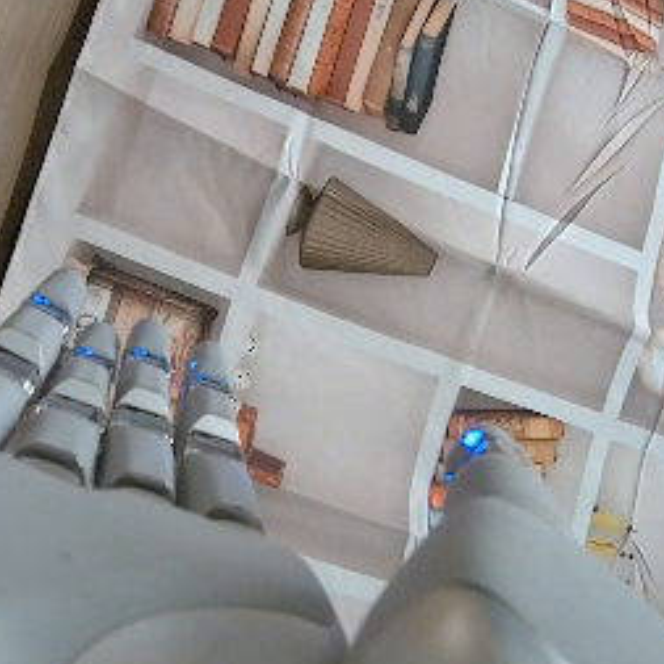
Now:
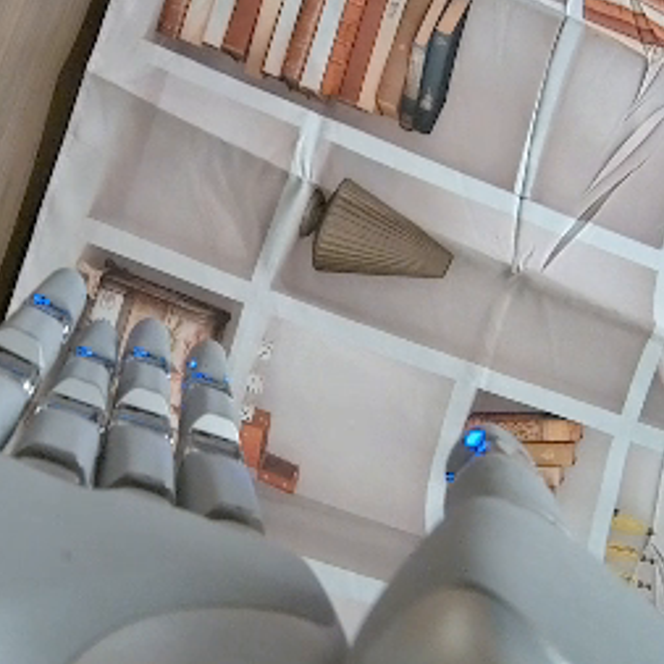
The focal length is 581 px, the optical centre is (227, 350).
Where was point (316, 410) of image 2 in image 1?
[302, 406]
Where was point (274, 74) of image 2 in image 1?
[263, 74]
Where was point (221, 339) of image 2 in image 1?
[210, 336]
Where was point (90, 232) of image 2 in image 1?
[78, 227]
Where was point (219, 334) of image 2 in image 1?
[206, 330]
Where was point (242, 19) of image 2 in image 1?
[232, 18]
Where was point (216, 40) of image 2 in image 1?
[206, 39]
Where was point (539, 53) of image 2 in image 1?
[523, 57]
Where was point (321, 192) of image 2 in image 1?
[308, 191]
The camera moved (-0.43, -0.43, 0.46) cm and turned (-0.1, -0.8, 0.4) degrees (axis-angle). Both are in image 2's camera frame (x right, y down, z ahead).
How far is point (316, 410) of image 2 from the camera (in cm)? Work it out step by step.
In image 1: (302, 406)
Lens distortion: small
With the camera's turn undone = (302, 406) rotated by (0.1, 0.8, -0.4) degrees = (311, 405)
Shift in x = 311 - 316 = -5 px, too small to triangulate
Depth by eye ≈ 50.1 cm
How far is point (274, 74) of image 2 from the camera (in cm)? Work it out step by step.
In image 1: (263, 74)
Lens distortion: small, but non-square pixels can throw off triangulation
Depth by eye ≈ 49.7 cm
